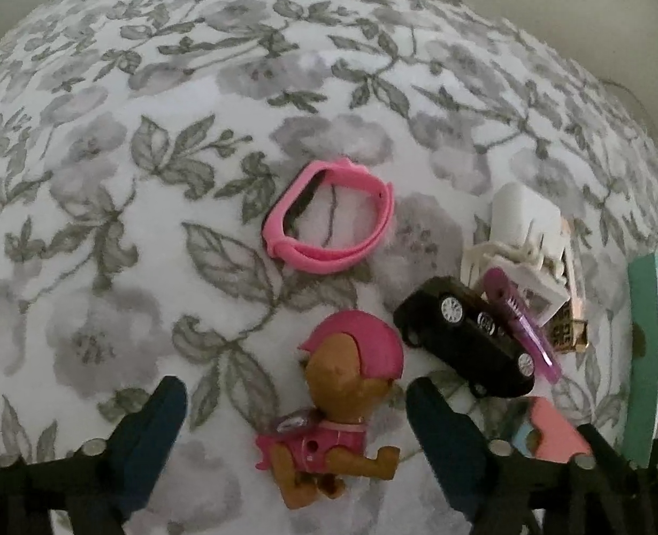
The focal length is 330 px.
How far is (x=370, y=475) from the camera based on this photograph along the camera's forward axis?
0.321 ft

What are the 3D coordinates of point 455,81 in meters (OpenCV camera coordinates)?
(0.100, -0.144, 0.212)

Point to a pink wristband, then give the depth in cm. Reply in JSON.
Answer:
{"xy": [328, 226], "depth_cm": 15.9}

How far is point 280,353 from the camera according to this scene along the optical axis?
137 millimetres

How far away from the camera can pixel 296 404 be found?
13.1cm

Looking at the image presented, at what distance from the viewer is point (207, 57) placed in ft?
0.643

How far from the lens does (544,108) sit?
223mm

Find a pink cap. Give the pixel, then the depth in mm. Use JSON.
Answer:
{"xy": [380, 347], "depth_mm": 110}

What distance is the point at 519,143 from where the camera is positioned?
0.651 feet

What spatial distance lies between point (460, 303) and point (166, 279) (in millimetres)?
129

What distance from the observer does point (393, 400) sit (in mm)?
136

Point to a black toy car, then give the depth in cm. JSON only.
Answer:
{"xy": [467, 338], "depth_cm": 12.0}

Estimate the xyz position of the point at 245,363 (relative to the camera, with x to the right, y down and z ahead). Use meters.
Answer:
(-0.035, 0.041, 0.133)

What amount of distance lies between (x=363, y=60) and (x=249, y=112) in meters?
0.099

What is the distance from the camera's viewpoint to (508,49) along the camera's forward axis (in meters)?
0.253

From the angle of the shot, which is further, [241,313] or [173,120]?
[173,120]

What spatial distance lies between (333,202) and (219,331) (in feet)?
0.274

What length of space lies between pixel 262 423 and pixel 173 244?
0.094 m

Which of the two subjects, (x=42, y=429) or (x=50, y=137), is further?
(x=50, y=137)

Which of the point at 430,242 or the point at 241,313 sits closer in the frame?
the point at 241,313
